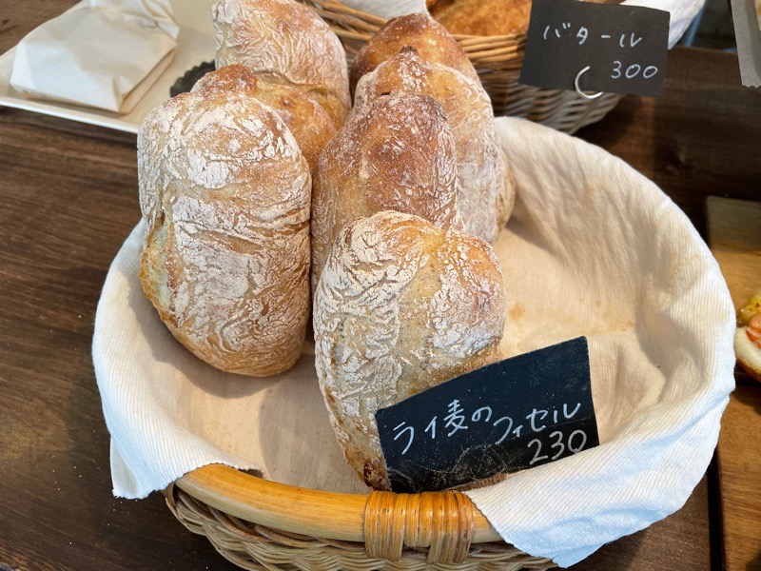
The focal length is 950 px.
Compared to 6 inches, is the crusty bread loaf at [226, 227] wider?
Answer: Nope.
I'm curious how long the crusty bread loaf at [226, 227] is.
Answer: 5.3 inches.
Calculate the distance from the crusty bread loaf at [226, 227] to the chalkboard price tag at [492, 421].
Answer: 5.9 inches.
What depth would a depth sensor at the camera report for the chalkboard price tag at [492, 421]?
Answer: 15.4 inches.
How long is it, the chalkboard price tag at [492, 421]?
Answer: 3.5 inches.
